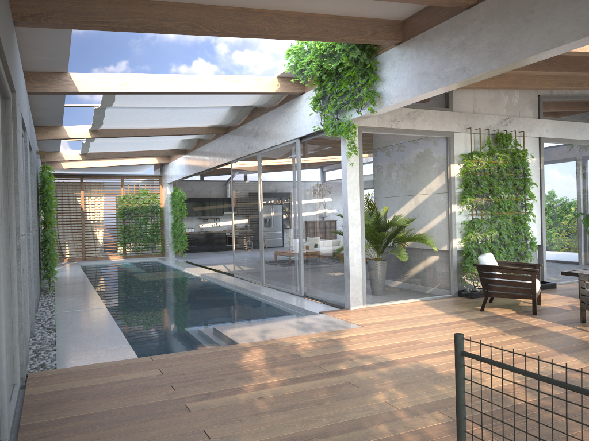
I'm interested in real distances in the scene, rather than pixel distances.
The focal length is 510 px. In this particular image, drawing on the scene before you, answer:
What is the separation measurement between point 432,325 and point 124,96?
19.0 feet

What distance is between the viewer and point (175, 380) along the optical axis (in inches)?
169

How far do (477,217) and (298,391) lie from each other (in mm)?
5554

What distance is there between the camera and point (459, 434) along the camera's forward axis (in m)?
1.86

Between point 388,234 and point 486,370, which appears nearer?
point 486,370

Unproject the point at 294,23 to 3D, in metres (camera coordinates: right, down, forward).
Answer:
(0.00, -2.12, 5.49)

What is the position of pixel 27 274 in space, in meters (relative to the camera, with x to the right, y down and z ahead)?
(-3.17, 0.65, 6.07)

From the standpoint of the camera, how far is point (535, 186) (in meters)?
9.01

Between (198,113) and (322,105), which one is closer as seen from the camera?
(322,105)

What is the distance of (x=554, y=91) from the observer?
365 inches

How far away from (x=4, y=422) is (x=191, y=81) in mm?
5624

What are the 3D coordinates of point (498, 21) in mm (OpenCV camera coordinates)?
(1916, -1867, 4779)

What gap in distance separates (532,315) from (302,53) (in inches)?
185

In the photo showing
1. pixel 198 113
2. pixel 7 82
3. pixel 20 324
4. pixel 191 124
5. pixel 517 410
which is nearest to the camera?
pixel 517 410

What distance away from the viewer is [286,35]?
5461 mm

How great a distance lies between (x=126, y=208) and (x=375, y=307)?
13.6m

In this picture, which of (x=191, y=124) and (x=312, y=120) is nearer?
(x=312, y=120)

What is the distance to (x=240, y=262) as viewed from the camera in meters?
11.6

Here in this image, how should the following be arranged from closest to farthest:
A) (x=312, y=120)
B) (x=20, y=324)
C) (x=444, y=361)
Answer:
1. (x=20, y=324)
2. (x=444, y=361)
3. (x=312, y=120)

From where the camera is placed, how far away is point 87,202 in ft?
61.8

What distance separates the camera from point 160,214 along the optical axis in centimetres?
1934

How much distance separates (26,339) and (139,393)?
147 cm

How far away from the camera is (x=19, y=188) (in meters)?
4.46
